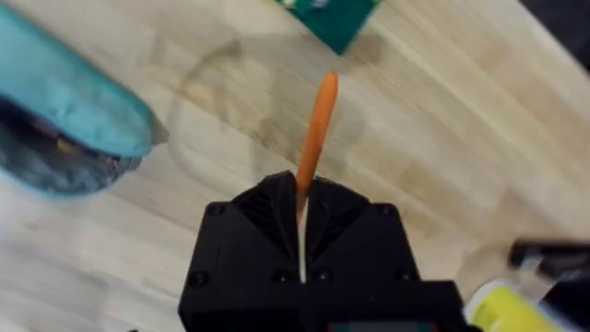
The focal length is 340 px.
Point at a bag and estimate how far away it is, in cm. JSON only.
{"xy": [76, 121], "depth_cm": 27.1}
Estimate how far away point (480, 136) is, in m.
0.46
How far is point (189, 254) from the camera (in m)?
0.42
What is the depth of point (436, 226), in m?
0.48
